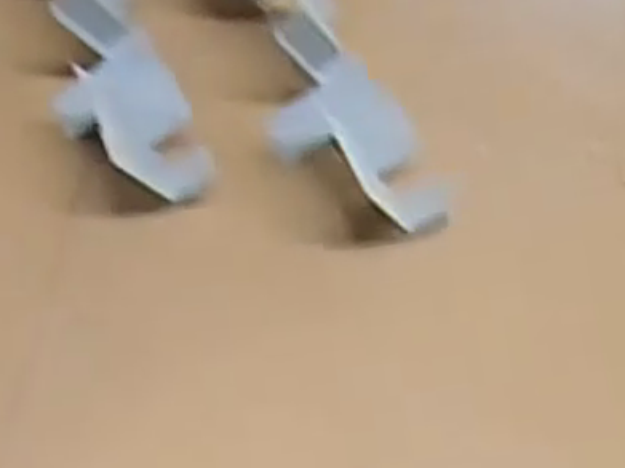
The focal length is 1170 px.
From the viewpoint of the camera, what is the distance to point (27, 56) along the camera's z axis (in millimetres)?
809

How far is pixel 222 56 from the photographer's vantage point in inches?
32.31

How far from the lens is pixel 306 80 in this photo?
2.615 ft

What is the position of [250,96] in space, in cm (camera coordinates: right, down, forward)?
(-4.3, -9.4, 80.1)

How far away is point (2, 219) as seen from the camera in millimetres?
765

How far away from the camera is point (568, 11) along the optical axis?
2.777 ft

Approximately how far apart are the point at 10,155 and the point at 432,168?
0.28 metres

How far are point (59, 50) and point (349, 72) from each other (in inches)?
8.09

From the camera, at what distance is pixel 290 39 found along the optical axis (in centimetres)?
81.0

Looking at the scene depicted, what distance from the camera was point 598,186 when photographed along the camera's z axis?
0.80 meters

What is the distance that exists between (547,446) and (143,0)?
1.346 feet

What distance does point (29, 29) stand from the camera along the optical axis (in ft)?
2.67

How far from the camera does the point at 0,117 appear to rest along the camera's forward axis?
2.607ft

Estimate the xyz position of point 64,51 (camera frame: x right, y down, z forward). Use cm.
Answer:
(-17.6, -13.0, 81.1)

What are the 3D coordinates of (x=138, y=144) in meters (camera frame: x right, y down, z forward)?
(-0.114, -0.058, 0.756)
